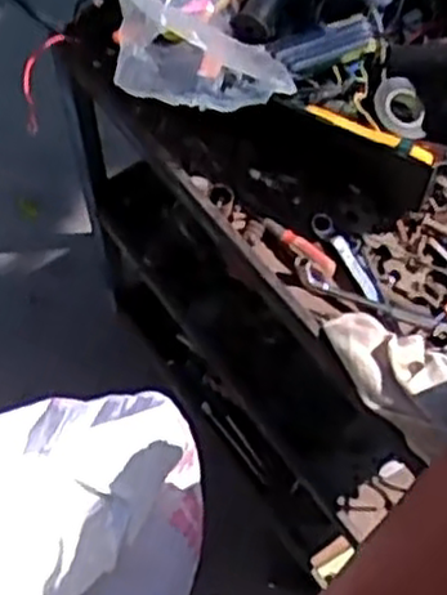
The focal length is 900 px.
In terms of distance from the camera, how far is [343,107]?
0.822 metres

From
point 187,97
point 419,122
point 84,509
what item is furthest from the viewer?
point 419,122

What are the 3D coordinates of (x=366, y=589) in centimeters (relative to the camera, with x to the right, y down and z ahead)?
(5.1, 10.5, 32.8)

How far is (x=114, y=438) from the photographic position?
488mm

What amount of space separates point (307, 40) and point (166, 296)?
0.396m

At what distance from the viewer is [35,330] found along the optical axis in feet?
4.612

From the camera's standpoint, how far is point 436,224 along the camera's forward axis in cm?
84.2

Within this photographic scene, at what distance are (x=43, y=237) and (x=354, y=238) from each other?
0.899 m

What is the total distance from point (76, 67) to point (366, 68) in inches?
11.21

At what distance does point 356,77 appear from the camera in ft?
2.699

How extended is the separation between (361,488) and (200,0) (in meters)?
0.566

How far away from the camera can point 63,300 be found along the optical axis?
138.5 centimetres

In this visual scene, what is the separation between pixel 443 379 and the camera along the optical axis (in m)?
0.698

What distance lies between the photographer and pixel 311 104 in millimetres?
800

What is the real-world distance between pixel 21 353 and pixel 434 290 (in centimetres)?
78.5

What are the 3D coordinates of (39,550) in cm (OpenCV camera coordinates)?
(-8.6, 11.8, 42.0)

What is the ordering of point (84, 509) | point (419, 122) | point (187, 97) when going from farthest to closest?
point (419, 122) > point (187, 97) > point (84, 509)

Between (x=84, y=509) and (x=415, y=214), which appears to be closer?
(x=84, y=509)

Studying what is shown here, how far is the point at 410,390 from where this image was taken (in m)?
0.699

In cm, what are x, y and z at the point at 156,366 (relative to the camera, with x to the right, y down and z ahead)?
(-10.0, 10.1, 133.0)

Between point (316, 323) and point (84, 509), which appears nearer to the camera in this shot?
point (84, 509)

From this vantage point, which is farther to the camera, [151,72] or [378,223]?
[378,223]

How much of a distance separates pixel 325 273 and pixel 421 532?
502mm
